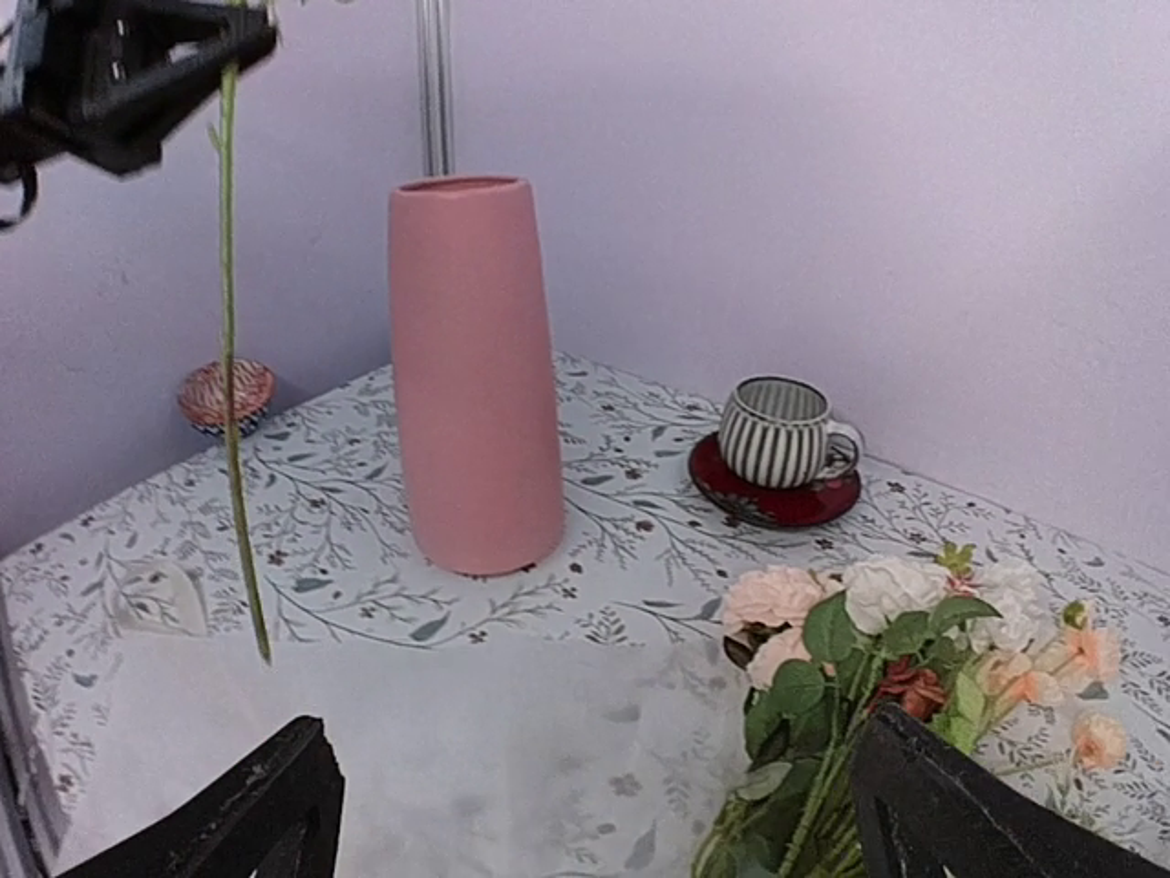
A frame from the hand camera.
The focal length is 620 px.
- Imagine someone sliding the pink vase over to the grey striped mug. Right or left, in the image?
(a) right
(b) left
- a
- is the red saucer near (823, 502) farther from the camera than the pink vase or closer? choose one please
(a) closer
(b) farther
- b
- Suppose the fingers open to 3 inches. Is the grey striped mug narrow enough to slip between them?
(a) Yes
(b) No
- b
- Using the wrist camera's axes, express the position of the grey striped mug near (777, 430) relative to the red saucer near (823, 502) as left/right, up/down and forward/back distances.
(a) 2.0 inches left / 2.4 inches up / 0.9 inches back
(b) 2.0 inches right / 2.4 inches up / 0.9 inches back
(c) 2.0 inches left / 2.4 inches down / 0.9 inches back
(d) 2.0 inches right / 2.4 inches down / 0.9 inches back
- a
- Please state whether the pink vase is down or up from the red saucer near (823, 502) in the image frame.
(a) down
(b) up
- b
